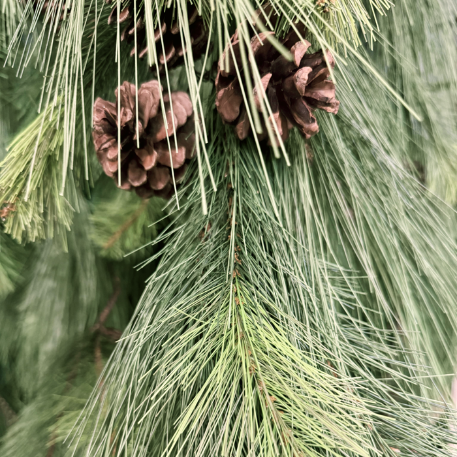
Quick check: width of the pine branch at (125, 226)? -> I'd put it at 0.5 cm.
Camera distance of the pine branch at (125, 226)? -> I'd estimate 29.0 cm.
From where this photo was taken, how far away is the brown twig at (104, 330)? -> Estimated at 33.9 cm.
